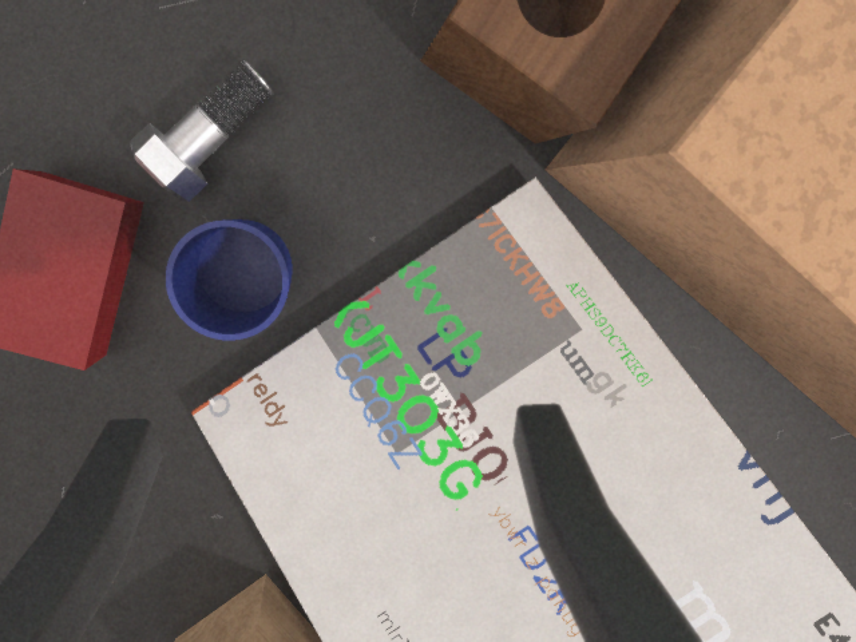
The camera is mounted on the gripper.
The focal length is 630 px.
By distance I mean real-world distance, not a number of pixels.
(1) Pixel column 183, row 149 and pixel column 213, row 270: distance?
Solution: 36 millimeters
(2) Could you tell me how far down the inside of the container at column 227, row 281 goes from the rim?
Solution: 29 millimeters
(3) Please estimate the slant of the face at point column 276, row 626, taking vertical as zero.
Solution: 0°
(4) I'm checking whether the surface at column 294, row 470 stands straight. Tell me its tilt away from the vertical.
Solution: 66°
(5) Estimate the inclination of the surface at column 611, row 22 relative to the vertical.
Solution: 90°
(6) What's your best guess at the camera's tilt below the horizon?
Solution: 76°
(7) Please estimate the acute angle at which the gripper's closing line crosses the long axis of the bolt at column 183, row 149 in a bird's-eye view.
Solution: 40°
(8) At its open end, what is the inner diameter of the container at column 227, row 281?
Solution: 27 millimeters
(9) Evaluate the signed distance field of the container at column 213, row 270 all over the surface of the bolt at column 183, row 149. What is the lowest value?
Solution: 9 millimeters
